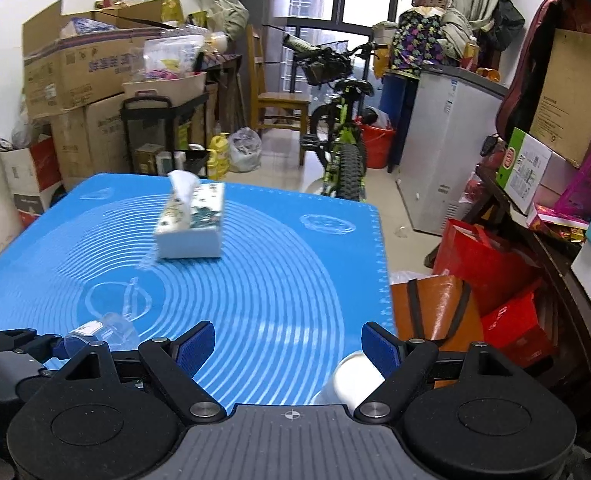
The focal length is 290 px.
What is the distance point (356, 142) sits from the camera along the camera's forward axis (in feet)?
3.105

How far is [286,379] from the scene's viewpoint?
9.87 inches

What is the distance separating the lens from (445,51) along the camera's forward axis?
1178 mm

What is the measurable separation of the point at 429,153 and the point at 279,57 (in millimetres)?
1745

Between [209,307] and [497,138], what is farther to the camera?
[497,138]

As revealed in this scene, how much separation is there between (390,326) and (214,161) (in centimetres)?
136.1

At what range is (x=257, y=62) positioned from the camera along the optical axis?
1600 mm

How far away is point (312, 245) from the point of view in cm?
42.4

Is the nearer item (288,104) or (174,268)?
(174,268)

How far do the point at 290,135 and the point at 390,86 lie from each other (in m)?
0.950

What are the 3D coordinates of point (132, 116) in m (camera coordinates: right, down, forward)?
(-0.472, -0.372, 0.691)

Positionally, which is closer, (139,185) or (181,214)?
(181,214)

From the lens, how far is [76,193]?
0.503m

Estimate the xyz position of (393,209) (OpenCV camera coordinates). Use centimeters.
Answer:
(53.4, -17.1, 151.6)

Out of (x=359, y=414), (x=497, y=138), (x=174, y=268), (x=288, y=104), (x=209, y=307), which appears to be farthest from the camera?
(x=288, y=104)

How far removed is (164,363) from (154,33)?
3.671 ft

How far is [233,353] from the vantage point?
268mm

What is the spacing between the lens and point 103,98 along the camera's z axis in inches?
25.92

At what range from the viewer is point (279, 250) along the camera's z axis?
0.406 meters

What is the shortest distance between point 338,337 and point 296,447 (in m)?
0.265

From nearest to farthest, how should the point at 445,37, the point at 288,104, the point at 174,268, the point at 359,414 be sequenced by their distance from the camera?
the point at 359,414 → the point at 174,268 → the point at 445,37 → the point at 288,104

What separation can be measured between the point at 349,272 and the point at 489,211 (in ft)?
2.802

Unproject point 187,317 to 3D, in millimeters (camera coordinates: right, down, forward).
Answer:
(-121, 85, 297)
